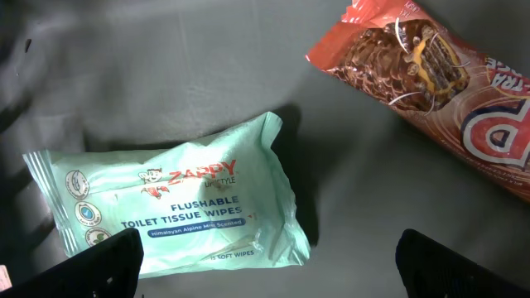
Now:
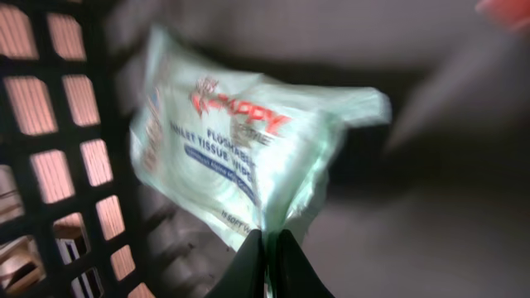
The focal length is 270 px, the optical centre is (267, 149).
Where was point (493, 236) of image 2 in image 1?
[359, 231]
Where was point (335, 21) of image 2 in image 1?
[211, 75]
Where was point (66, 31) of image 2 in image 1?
out of view
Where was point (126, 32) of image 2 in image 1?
[11, 92]
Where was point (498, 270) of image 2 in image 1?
[368, 257]
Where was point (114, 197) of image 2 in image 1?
[2, 267]
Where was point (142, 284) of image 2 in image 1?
out of view
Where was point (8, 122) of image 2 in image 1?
out of view
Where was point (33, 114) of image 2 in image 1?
out of view
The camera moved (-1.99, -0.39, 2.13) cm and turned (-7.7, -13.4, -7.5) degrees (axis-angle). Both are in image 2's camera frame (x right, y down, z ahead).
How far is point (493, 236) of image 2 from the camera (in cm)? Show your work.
In image 1: (359, 231)
Lens distortion: small
Corrected for the turn = (359, 231) rotated by (7.7, 13.4, 7.5) degrees = (421, 216)
Shift in x = 421 - 493 = -72 px
Pixels from centre = 421 - 267 = 154 px
Depth = (focal length × move right - pixels from centre × move ahead) / shift = (270 × (-1.99) - 154 × 2.13) / (-72) = (-537.3 - 328.02) / (-72) = -865.32 / (-72) = 12.0 cm
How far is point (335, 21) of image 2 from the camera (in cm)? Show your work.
In image 1: (211, 75)
Lens distortion: small
Corrected for the turn = (211, 75) rotated by (7.7, 13.4, 7.5) degrees = (287, 33)
Shift in x = 287 - 335 = -48 px
Pixels from centre = 287 - 267 = 20 px
Depth = (focal length × move right - pixels from centre × move ahead) / shift = (270 × (-1.99) - 20 × 2.13) / (-48) = (-537.3 - 42.6) / (-48) = -579.9 / (-48) = 12.1 cm
